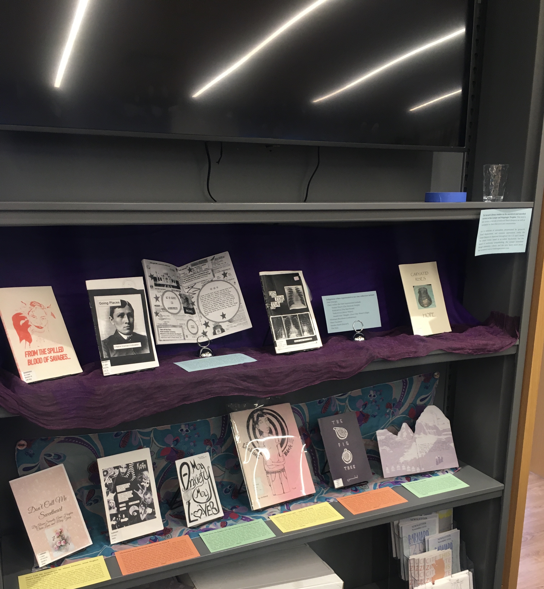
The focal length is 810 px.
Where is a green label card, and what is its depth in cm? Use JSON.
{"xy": [236, 535], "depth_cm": 181.3}
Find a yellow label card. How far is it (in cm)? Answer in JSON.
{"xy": [306, 517], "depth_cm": 188.2}
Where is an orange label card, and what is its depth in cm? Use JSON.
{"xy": [156, 555], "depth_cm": 174.8}
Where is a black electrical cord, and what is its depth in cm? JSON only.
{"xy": [209, 171], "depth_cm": 188.6}
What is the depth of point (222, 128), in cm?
181.4
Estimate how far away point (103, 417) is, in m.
1.644
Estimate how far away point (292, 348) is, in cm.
187.1
